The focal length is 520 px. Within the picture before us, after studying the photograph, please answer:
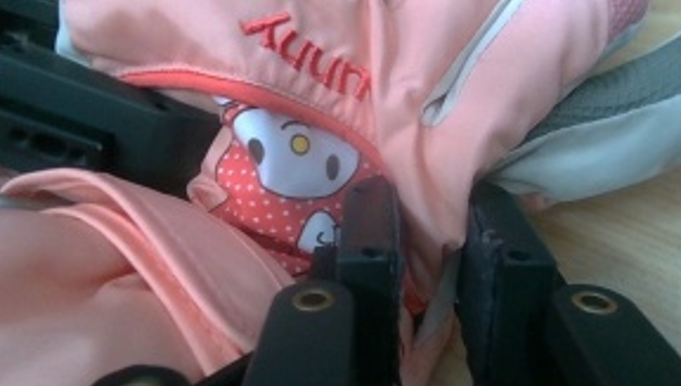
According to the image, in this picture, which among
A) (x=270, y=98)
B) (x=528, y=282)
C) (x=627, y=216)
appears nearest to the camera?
(x=528, y=282)

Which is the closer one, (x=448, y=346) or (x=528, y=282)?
(x=528, y=282)

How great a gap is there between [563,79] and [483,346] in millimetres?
48

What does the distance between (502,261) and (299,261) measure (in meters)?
0.04

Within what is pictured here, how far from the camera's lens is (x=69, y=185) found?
0.09m

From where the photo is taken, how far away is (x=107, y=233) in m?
0.09

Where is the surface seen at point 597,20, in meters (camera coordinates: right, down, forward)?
(0.044, -0.030, 0.085)

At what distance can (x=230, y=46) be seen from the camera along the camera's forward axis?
8.9 cm

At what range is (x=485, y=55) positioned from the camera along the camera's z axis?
8.8 cm

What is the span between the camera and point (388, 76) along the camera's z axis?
9.4 cm

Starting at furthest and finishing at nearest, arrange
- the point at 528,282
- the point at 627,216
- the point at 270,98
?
the point at 627,216, the point at 270,98, the point at 528,282

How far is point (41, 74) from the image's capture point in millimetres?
80

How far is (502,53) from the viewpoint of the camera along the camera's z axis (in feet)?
0.28

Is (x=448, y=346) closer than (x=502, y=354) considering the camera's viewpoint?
No

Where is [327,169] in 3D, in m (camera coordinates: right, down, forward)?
(-0.002, -0.004, 0.097)

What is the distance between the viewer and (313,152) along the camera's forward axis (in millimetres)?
96

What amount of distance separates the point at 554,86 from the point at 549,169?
1.5 cm

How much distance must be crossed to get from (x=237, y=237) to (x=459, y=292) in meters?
0.04

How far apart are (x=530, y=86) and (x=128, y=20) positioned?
7.0 cm

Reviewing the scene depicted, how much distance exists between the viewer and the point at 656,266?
0.11 metres

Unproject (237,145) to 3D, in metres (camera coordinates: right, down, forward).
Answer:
(-0.019, -0.009, 0.095)

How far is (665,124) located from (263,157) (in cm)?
6.9

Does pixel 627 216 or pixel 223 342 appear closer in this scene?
pixel 223 342
